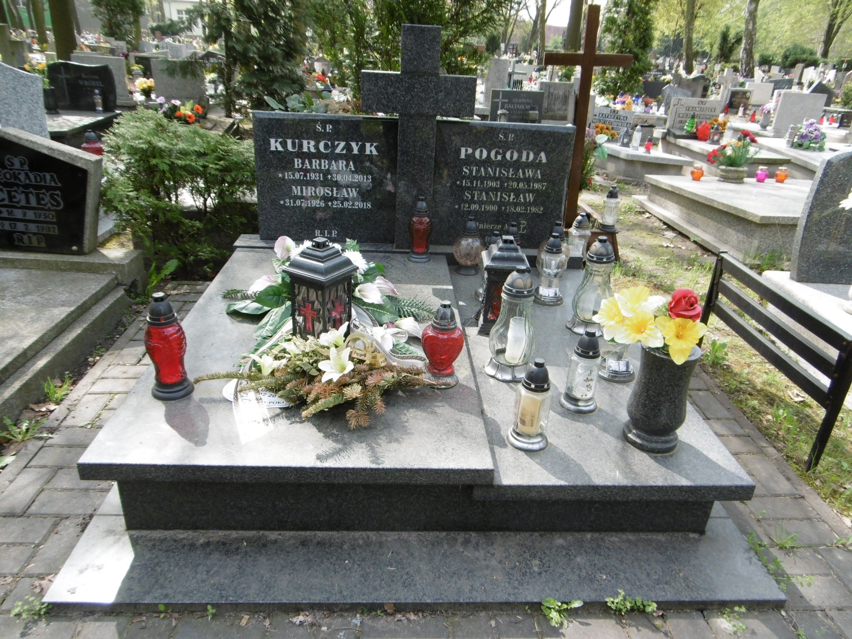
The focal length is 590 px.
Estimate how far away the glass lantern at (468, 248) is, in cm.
286.4
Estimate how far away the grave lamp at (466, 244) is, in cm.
286.4
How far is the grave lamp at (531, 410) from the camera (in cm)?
165.7
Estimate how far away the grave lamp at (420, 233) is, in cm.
272.9
